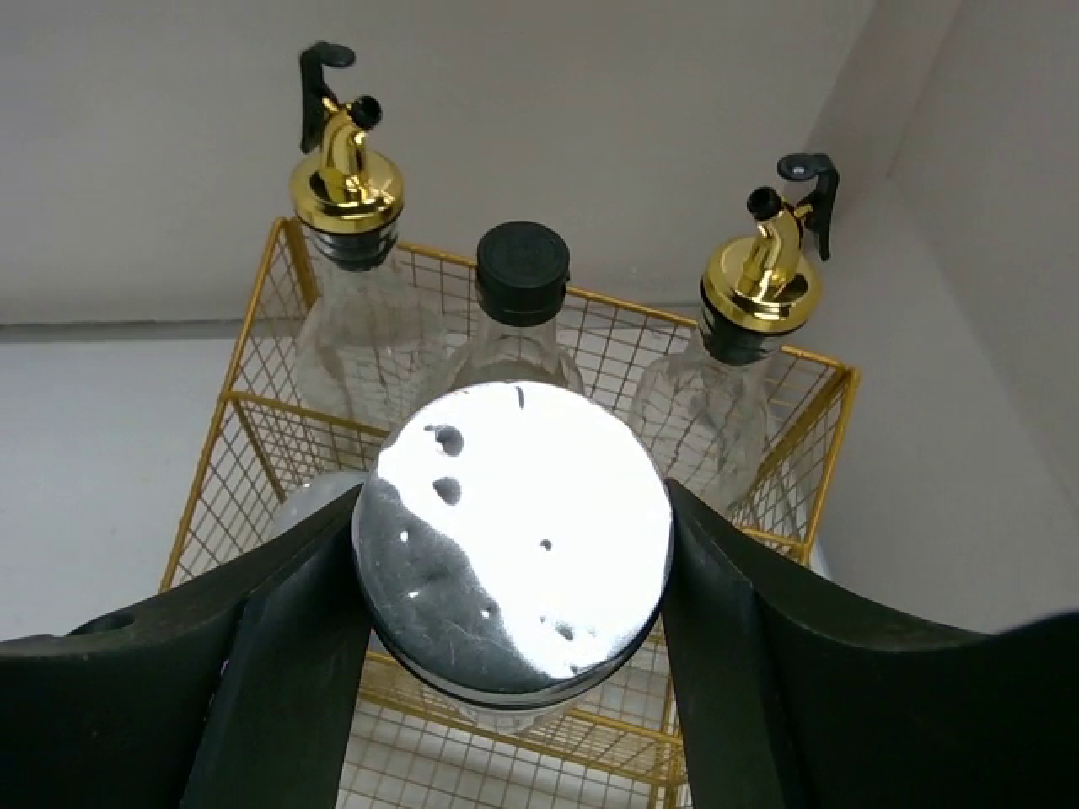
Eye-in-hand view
For a 1.4 inches opening, is the white silver-lidded shaker at 515,531 narrow enough? Answer in JSON.
Answer:
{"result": false}
Estimate the distance between the camera and the black-capped bottle at 521,270. Measure in inches. Answer in JSON.
Answer:
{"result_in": 8.4}
